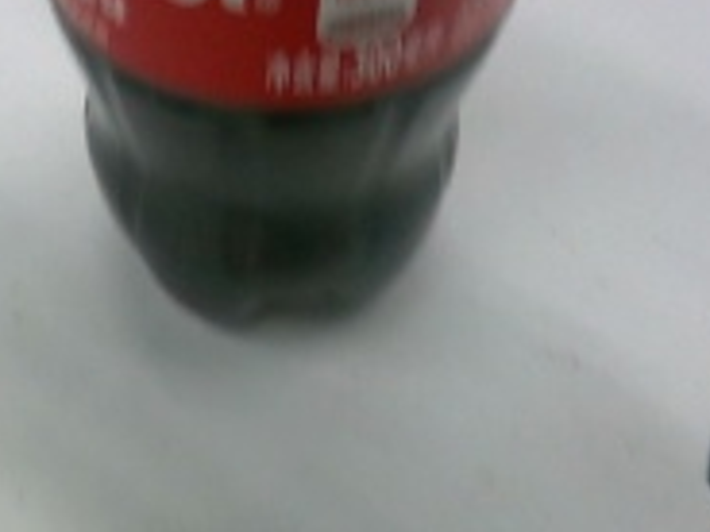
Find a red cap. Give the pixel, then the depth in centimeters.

not in this picture

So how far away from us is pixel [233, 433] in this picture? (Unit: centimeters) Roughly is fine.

14 centimetres

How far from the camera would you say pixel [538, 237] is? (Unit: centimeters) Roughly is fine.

17 centimetres

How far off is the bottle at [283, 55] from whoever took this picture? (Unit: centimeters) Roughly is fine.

9 centimetres

